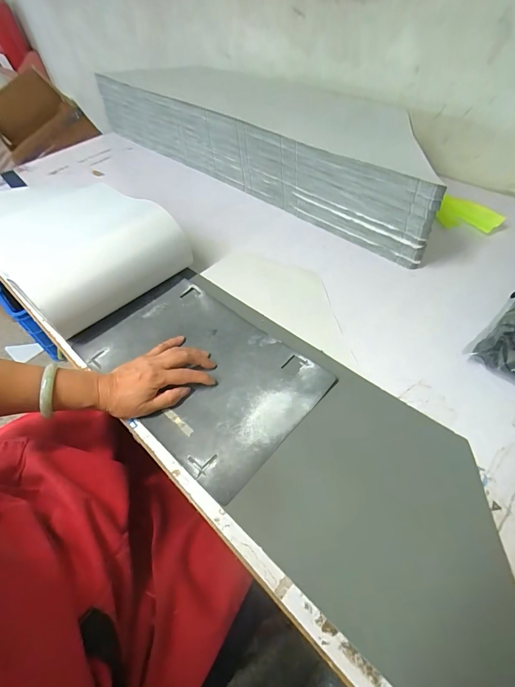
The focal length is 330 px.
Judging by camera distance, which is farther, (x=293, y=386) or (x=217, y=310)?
(x=217, y=310)

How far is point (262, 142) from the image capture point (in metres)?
0.669

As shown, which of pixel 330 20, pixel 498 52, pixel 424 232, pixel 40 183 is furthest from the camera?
pixel 40 183

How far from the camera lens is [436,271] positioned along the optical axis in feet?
1.982

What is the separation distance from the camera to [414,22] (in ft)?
2.050

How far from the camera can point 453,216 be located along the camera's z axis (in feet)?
2.248

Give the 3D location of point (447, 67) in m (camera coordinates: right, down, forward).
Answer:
(0.377, -0.545, 0.659)

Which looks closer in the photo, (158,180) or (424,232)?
(424,232)

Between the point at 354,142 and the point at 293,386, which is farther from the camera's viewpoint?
the point at 354,142

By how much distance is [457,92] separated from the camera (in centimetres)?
68.9

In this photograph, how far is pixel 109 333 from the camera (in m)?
0.554

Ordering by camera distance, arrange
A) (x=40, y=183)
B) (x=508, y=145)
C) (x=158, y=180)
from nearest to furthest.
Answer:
(x=508, y=145), (x=40, y=183), (x=158, y=180)

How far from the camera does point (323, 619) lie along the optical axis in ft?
1.019

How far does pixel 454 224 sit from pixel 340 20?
0.558m

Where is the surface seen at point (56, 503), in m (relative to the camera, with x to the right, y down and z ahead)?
(-0.230, 0.182, 0.380)

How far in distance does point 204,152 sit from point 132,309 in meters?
0.510

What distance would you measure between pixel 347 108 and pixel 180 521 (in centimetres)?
113.8

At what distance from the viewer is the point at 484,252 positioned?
0.607m

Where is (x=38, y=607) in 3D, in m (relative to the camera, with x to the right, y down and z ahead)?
(-0.180, 0.217, 0.274)

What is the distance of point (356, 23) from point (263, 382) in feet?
2.744

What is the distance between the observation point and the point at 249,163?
742 mm

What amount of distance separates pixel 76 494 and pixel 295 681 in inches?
33.46

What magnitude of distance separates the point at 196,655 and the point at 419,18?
1006 millimetres
